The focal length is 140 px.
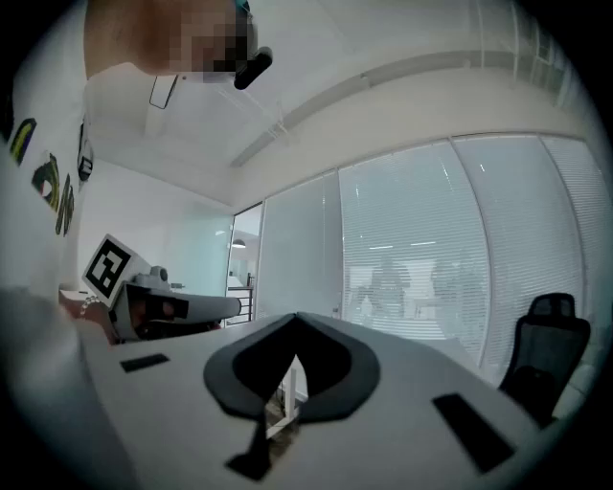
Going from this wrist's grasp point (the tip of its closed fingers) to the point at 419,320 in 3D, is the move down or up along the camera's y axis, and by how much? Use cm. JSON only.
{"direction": "down", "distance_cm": 50.4}

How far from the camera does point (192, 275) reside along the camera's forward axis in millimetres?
1746

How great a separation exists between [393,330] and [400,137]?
1.758 metres

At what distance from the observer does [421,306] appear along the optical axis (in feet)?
2.710

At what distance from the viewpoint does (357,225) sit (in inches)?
48.16

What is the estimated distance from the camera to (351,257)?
1.199 m

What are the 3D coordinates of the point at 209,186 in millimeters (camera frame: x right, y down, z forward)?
(-1660, -979, 2129)

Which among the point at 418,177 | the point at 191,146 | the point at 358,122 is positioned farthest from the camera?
the point at 191,146

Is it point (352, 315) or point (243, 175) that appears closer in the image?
point (352, 315)

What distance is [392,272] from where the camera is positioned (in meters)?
0.999

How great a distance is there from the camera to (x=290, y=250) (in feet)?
5.108

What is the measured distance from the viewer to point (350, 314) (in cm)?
109.4

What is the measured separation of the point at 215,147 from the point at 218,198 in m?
0.919

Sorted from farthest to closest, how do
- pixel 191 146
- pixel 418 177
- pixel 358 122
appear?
pixel 191 146, pixel 358 122, pixel 418 177

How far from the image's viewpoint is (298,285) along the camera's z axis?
1.415 meters

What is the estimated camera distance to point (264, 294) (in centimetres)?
163.2

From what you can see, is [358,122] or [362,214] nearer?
[362,214]

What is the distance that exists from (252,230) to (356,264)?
170.6cm

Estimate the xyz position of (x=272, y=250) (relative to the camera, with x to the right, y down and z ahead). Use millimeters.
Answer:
(-400, 87, 1704)

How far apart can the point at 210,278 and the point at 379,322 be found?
2.252 metres

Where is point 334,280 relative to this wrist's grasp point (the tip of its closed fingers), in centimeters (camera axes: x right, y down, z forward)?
(26.0, 28.0, 112.5)

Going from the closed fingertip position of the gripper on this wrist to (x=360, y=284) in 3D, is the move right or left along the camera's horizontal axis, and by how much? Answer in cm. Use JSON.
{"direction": "right", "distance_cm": 45.1}

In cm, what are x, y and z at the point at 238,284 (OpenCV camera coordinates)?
(-115.9, 71.5, 229.3)

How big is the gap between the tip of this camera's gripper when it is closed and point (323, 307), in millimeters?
1253

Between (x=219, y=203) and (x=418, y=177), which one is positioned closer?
(x=418, y=177)

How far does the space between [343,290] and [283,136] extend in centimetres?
247.2

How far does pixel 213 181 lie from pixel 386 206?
267.1 cm
